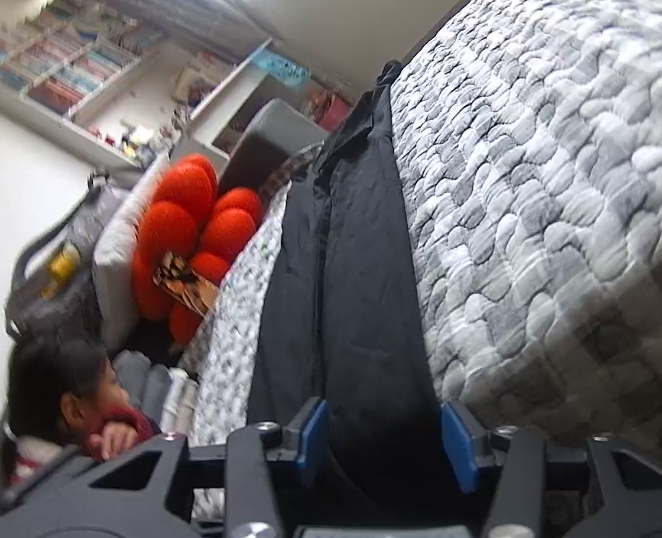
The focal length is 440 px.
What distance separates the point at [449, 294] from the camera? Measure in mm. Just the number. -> 202
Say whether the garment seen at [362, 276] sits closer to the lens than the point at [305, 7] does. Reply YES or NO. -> YES
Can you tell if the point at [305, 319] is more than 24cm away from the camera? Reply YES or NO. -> YES
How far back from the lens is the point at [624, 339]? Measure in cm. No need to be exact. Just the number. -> 12
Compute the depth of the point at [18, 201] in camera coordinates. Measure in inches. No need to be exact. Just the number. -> 52
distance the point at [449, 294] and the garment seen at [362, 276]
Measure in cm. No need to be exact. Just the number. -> 9
